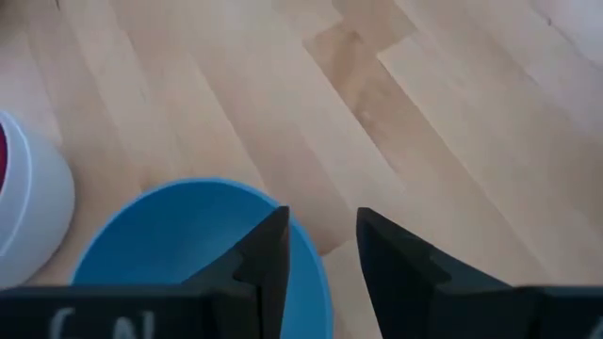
Input: How far does the spot at pixel (40, 322) lie from the point of view of this shot in cm? Round it. Tell me briefly.
Output: It's roughly 4 cm from the lens.
Input: I'd like to know which is nearer the camera: the spot at pixel (572, 265) or the spot at pixel (543, 96). Tell me briefly.
Output: The spot at pixel (572, 265), by the look of it.
Input: Is the spot at pixel (570, 218) further back in the scene than the spot at pixel (146, 52)? (yes/no)
Output: no
Input: What's the range from the camera to the spot at pixel (25, 39) in cm? Round it. Tell me briefly.
Output: It's about 31 cm away.
